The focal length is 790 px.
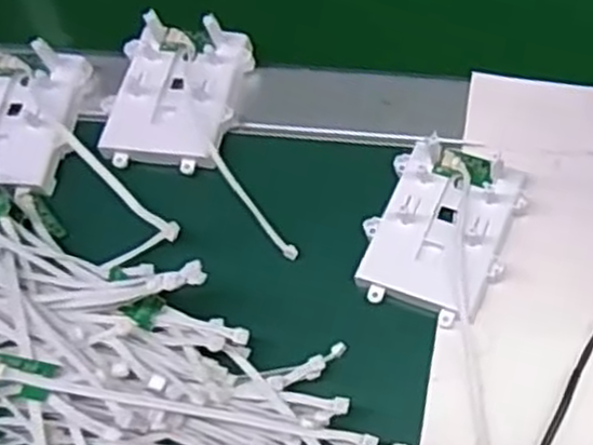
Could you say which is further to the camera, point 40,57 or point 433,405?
point 40,57

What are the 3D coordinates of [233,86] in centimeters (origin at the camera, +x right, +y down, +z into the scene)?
(-3.2, -7.3, 44.3)

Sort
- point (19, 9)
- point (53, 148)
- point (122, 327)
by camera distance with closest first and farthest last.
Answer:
point (122, 327), point (53, 148), point (19, 9)

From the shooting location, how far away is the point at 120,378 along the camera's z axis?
0.357 meters

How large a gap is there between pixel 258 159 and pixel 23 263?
0.388 feet

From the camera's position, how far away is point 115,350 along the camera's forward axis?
366 millimetres

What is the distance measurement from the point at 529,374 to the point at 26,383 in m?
0.211

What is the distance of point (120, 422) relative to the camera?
0.343 m

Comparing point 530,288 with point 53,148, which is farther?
point 53,148

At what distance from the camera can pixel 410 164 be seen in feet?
1.298

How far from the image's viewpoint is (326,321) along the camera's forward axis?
37.8 cm

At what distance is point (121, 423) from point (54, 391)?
0.106 feet

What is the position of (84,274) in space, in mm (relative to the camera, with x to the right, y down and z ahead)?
(-95, 24, 399)

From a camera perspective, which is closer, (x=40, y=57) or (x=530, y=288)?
(x=530, y=288)

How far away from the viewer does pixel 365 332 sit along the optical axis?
1.228ft

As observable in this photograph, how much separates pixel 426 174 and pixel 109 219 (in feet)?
0.510

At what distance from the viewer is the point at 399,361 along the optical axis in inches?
14.41

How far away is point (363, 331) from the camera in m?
0.374

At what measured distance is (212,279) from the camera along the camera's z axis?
396 mm

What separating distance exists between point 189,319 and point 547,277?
0.549 feet

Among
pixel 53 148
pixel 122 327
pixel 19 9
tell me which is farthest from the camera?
pixel 19 9

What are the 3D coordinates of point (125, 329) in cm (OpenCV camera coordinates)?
(-7.2, 4.7, 37.3)
